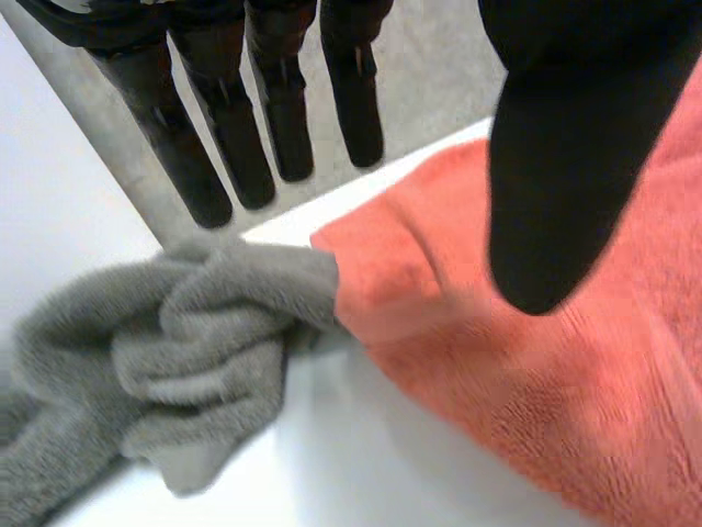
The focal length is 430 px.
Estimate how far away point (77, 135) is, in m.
0.564
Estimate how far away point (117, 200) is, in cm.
58.7
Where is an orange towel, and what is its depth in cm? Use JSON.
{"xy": [584, 394], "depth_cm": 15.2}
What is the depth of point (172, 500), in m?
0.197
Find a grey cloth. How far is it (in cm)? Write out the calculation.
Position in the image: (151, 361)
Edge pixels: (145, 263), (191, 491)
Size in pixels = sqrt((191 - 145)^2 + (491 - 263)^2) = 233 px
Physical size ≈ 12.2 cm
Depth = focal length * physical size / size in pixels = 430 * 12.2 / 233 = 22.5 cm
